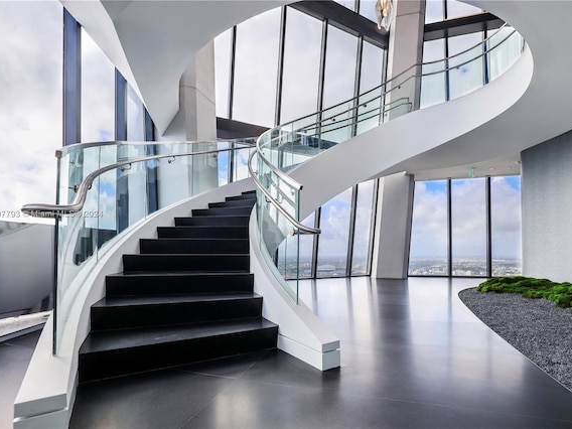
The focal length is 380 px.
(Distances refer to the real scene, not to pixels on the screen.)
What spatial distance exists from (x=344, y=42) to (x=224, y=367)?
434 inches

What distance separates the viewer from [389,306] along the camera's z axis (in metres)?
6.28

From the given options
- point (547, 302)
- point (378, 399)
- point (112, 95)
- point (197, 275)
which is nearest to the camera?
point (378, 399)

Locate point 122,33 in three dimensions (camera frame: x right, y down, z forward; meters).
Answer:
(-1.93, -2.14, 4.53)

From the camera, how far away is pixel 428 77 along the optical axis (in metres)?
8.33

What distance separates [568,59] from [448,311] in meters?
3.70

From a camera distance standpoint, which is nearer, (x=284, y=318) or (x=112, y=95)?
(x=284, y=318)

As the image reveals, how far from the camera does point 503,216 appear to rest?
39.7 ft

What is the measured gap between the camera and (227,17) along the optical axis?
4384mm

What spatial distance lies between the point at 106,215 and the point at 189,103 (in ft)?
16.0

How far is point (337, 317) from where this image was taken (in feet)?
17.4

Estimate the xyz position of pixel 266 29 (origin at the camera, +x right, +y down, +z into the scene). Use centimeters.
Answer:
(-54, -512, 1050)

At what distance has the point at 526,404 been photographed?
2377 mm

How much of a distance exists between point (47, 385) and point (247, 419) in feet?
3.62

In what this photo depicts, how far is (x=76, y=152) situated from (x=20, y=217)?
1321 mm

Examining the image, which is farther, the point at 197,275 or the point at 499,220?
the point at 499,220

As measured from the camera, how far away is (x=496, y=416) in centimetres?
221

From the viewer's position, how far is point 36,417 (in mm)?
1957

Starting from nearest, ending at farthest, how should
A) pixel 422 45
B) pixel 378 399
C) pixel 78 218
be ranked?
1. pixel 378 399
2. pixel 78 218
3. pixel 422 45

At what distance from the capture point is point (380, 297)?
24.2 ft

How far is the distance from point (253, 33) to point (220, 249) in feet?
25.7

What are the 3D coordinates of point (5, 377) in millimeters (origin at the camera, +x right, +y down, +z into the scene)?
(-2220, 1289, 3059)

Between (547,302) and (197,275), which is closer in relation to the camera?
(197,275)
